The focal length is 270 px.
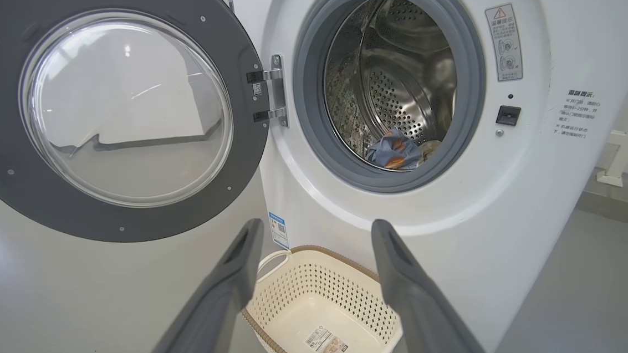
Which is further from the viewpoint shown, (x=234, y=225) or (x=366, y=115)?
(x=234, y=225)

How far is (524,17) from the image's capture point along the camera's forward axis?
0.270 m

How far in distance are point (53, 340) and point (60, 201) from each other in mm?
423

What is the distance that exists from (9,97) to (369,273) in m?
0.594

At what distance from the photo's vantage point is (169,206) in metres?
0.465

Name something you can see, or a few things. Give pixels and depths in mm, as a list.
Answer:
- drum (397, 78): 719 mm

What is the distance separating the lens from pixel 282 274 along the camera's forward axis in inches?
22.51

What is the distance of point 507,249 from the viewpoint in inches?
14.07

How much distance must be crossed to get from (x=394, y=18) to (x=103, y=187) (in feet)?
2.176

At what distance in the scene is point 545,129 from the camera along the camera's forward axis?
0.929ft

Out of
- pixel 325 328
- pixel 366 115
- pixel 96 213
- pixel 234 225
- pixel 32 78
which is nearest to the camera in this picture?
pixel 32 78

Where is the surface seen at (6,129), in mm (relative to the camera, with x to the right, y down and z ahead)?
(-386, -60, 316)

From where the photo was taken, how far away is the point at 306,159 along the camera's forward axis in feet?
1.867

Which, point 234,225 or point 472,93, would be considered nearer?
point 472,93

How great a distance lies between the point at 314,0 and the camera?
41.1cm

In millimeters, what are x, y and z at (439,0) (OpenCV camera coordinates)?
(143, -200, 312)

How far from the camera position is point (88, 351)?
0.530m

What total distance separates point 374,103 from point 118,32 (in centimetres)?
60.6
